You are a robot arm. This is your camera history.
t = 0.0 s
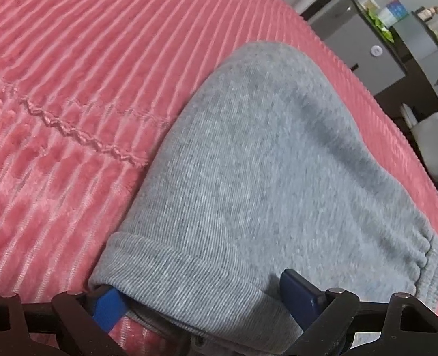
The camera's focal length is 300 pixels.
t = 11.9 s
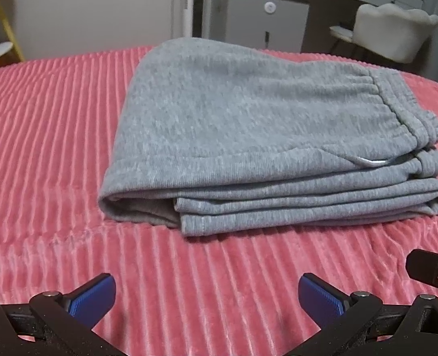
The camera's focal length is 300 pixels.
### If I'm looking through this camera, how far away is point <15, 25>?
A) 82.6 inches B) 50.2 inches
B

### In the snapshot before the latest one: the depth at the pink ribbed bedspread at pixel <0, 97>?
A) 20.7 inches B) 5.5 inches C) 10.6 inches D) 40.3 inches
B

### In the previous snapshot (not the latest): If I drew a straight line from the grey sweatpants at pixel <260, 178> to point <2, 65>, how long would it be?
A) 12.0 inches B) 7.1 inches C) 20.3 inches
B

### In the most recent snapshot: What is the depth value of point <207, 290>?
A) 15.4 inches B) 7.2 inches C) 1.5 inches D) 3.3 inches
B

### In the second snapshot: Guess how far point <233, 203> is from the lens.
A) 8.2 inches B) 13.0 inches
A

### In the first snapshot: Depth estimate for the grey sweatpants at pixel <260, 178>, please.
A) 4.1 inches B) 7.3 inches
B

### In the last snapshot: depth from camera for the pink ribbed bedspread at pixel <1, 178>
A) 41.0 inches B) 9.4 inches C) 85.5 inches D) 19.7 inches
B

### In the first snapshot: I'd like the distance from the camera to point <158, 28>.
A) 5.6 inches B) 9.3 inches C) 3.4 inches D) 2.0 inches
B

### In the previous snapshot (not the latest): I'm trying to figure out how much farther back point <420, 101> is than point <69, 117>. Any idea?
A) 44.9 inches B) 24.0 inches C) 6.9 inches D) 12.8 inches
A

